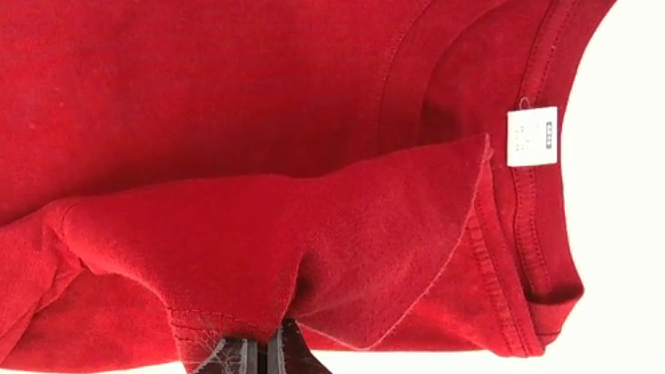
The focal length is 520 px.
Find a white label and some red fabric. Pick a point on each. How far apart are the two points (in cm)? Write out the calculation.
White label: pixel (533, 128), depth ≈ 23.7 cm
Red fabric: pixel (138, 144), depth ≈ 25.4 cm
Difference across the image ≈ 18.5 cm
Depth difference = 25.4 - 23.7 = 1.7 cm
Straight-line distance = sqrt(difference across the image^2 + depth difference^2) = sqrt(18.5^2 + 1.7^2) = 18.6 cm
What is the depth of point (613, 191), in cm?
25.6
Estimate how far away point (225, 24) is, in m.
0.236
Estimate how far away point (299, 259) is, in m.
0.146
